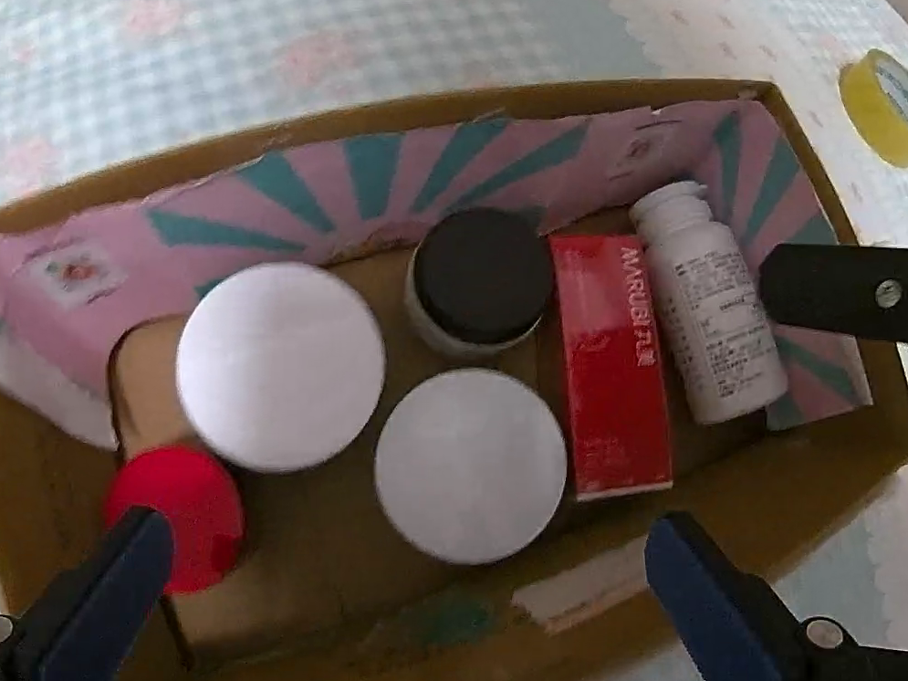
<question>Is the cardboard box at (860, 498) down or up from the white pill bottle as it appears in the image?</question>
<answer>Down.</answer>
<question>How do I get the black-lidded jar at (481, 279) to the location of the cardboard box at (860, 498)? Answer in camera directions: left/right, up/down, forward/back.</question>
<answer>13.6 cm right, 8.0 cm down, 5.7 cm back.</answer>
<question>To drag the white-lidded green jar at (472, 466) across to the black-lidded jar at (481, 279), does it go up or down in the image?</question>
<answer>Up.</answer>
